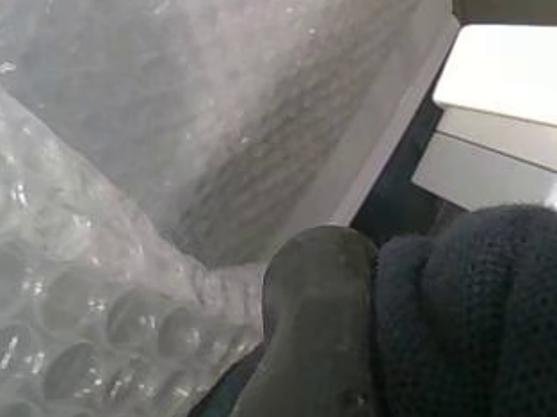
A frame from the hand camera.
Q1. Along the viewing direction, how far away is the black knitted garment at pixel (502, 325)? Give it in cm.
A1. 6.1

Q2. The surface at (520, 343) closer than the surface at (88, 318)? Yes or no?
A2. yes

Q3. Is it more than 30 centimetres from the camera to the surface at (166, 22)? Yes or no?
A3. no

Q4. I want to know how far the surface at (347, 405) is from the camera. Give it in cm.
A4. 6.1

Q5. depth of the surface at (169, 25)
Give it in cm.
A5. 15.0

Q6. Give me the depth of the surface at (109, 255). Give it in cm.
A6. 14.0

